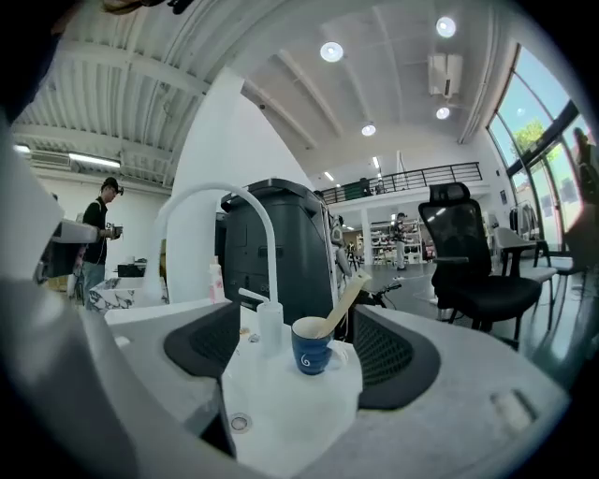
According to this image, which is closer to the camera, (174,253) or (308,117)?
(174,253)

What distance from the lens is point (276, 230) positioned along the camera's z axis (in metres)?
0.600

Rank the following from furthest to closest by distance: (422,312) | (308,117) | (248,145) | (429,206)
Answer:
1. (308,117)
2. (248,145)
3. (422,312)
4. (429,206)

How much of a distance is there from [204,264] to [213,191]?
0.418 m

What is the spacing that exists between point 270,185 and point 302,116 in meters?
5.835

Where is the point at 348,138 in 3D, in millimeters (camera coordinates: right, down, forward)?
(2113, -4155, 5044)

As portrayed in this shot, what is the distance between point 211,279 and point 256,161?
2058mm

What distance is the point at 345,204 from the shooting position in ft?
17.715

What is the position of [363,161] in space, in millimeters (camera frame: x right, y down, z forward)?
(2722, -3192, 5172)

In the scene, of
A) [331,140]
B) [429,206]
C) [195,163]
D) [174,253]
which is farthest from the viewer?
[331,140]

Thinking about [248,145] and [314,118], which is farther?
[314,118]

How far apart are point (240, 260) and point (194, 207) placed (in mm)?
380

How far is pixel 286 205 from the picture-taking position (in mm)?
614

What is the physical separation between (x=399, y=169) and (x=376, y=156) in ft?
3.430

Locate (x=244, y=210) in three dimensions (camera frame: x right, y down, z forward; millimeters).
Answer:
(-274, -138, 694)

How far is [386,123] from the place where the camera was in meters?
4.039

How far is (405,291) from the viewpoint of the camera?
1877 mm

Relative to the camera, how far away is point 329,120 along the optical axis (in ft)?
14.499

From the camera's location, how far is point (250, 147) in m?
1.888

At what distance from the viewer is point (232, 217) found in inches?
29.65

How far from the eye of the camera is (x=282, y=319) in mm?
275

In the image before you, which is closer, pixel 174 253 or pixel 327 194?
pixel 174 253

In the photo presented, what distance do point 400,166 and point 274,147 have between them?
5.080 metres
